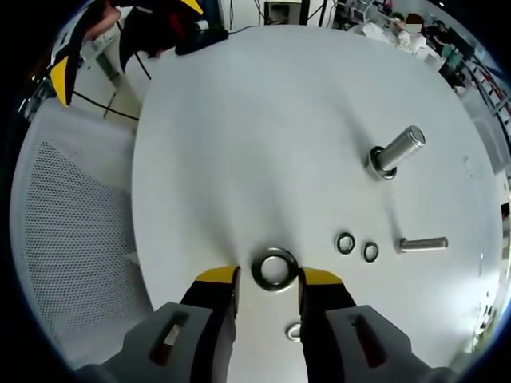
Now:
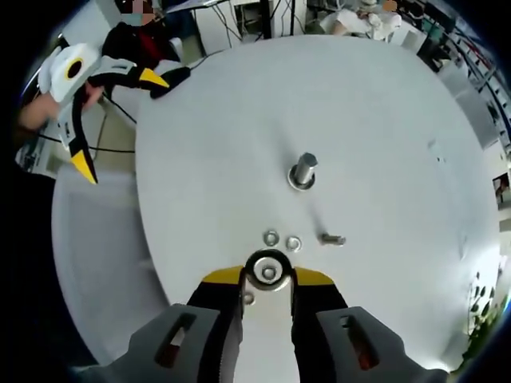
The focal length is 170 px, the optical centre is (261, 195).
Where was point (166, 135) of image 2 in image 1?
[191, 87]
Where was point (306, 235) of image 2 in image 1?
[383, 240]
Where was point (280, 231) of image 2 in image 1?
[355, 232]
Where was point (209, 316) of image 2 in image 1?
on the gripper
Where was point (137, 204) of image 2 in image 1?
[130, 172]
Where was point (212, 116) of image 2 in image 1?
[260, 75]
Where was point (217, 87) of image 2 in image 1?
[264, 51]
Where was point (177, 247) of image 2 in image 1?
[185, 246]
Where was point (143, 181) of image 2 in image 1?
[146, 140]
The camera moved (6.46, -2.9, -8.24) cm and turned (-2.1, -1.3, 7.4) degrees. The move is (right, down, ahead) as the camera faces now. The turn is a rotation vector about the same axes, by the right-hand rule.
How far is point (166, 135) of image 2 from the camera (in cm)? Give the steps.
In image 1: (191, 87)
Lens distortion: too large to triangulate
Depth by eye ≈ 26.2 cm
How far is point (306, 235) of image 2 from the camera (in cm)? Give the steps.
In image 1: (383, 240)
Lens distortion: too large to triangulate
Depth by eye ≈ 20.6 cm
